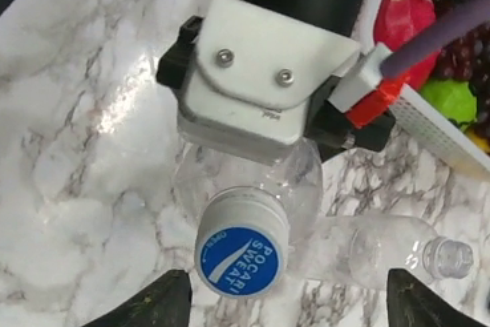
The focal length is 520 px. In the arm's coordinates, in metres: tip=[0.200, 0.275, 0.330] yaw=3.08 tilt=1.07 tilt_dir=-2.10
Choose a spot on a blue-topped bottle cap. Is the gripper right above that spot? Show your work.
Blue-topped bottle cap: at (241, 257)
Where the gripper would land: (222, 275)
Gap right in the picture ≈ 0.004 m
Gap up in the picture ≈ 0.006 m
Picture right, in the arm's axes = (cos(yaw), sin(yaw)) = (cos(3.08), sin(3.08)) = (-0.998, 0.062)
Picture up, in the arm's axes = (-sin(yaw), cos(yaw)) = (-0.062, -0.998)
Move = gap right * picture right + gap up * picture up = 0.004 * (-0.998, 0.062) + 0.006 * (-0.062, -0.998) = (-0.004, -0.006) m
Goal = tip + move = (0.200, 0.275) + (-0.004, -0.006) = (0.196, 0.269) m
Length of the move = sqrt((-0.004)^2 + (-0.006)^2) = 0.007 m
Lined up (within 0.02 m)? 0.007 < 0.02, so yes
